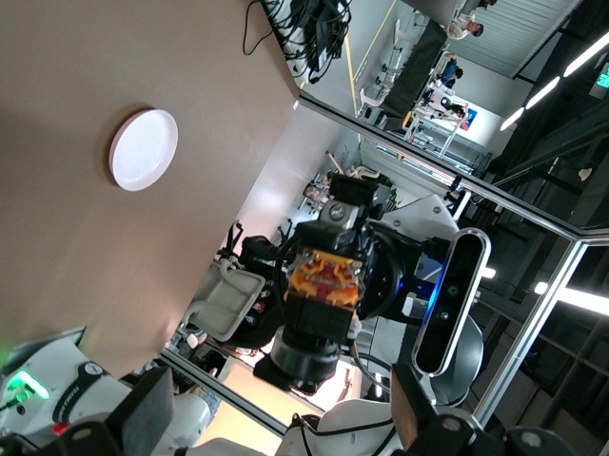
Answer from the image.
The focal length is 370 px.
I want to know how far the switch @ 325,279 is from pixel 370,250. Answer in a sentence.
Measured point to point, the switch @ 325,279 and pixel 370,250 are 53 mm apart.
Camera-to-switch @ 325,279 range? Answer in a sentence.
In this image, the depth of the switch @ 325,279 is roughly 253 mm.
depth from camera for pixel 59,326
Answer in a sentence.
The distance from the camera to pixel 59,326 is 796 mm.
Is pixel 320,104 or pixel 66,167 the nearer one? Answer in a sentence.
Measured from the camera, the closer of pixel 320,104 and pixel 66,167 is pixel 66,167.
